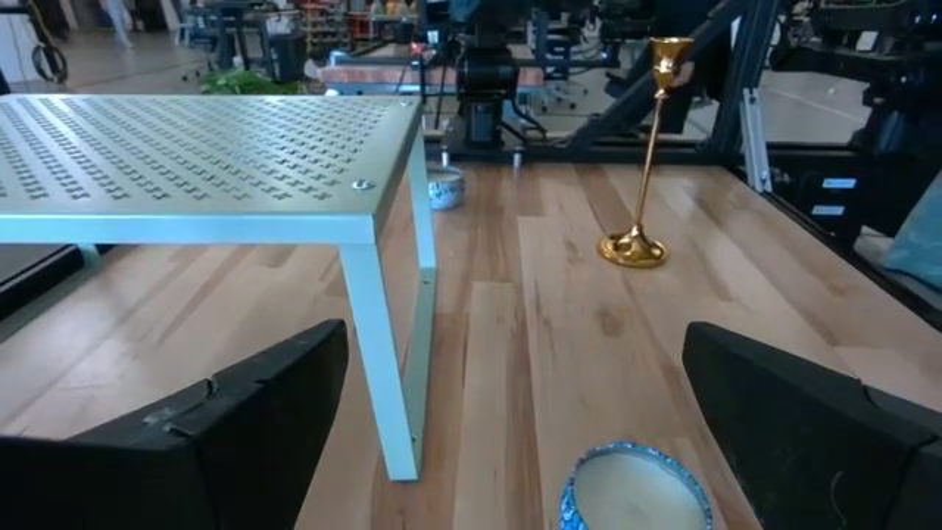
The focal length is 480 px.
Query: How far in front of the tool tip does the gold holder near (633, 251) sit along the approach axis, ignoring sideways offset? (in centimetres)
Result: 34.2 centimetres
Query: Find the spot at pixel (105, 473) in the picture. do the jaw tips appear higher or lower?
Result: Higher
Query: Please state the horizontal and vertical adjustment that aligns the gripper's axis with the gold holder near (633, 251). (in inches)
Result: Right: 5.6 inches and down: 3.3 inches
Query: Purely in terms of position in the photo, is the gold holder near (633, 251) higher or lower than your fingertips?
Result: Higher
